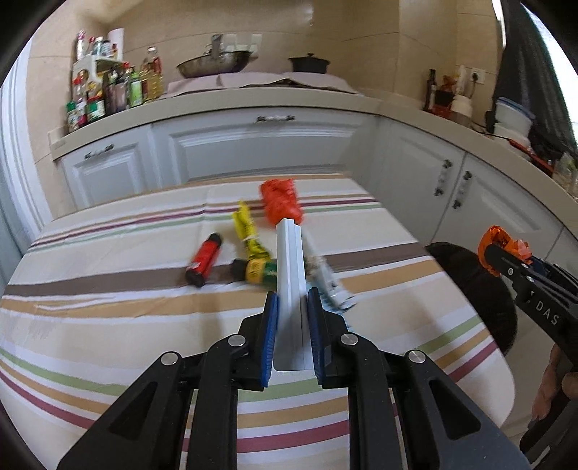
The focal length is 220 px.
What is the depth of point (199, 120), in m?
0.55
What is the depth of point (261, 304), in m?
0.20
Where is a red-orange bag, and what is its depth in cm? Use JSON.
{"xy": [280, 203], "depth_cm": 28.1}
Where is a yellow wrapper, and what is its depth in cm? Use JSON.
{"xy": [247, 231], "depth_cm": 25.5}
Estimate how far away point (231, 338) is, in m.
0.08
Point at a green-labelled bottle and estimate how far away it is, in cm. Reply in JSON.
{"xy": [258, 271], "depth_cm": 20.7}
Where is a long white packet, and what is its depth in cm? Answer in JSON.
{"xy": [289, 260], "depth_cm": 13.2}
